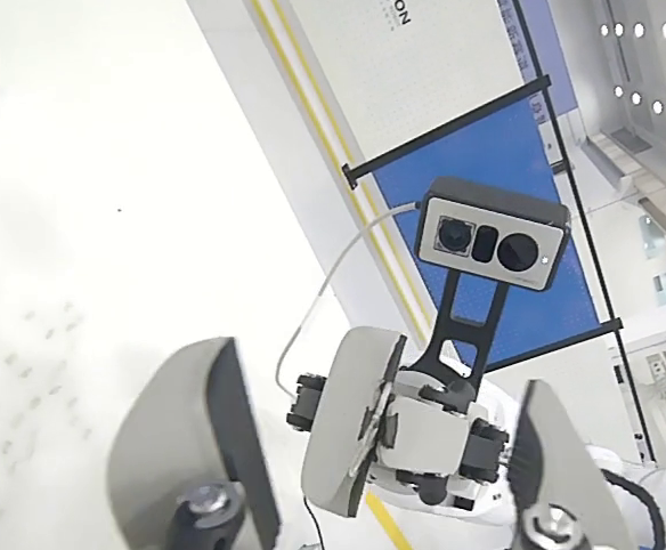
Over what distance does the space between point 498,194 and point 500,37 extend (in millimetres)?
2811

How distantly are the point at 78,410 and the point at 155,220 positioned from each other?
18.0cm

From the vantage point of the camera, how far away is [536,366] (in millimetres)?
3453

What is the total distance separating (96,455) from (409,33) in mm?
2864

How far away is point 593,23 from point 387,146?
604.7 centimetres

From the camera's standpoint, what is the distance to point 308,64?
303.6cm

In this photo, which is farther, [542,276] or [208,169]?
[208,169]

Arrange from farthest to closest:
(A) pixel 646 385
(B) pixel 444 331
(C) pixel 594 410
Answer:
(A) pixel 646 385 → (C) pixel 594 410 → (B) pixel 444 331

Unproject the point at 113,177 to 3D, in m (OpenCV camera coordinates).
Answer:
(-0.156, -0.067, 0.430)

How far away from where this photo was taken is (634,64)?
24.527ft

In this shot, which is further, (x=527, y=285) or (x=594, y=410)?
(x=594, y=410)

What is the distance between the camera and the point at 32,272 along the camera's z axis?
0.329 m

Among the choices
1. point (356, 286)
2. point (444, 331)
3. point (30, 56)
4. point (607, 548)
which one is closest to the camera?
point (607, 548)

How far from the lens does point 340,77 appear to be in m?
3.022

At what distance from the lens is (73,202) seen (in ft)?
1.256

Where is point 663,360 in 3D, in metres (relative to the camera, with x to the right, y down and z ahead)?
(3.920, 0.941, 6.024)

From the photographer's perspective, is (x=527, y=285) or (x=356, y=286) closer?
(x=527, y=285)

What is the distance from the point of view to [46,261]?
343 mm

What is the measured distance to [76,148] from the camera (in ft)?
1.335

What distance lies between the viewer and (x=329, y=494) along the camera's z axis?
0.153m

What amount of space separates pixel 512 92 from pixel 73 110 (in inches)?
108.19

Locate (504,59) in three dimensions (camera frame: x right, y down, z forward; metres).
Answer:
(0.826, -1.023, 2.779)

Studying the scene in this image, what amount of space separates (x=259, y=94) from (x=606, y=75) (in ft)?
22.280
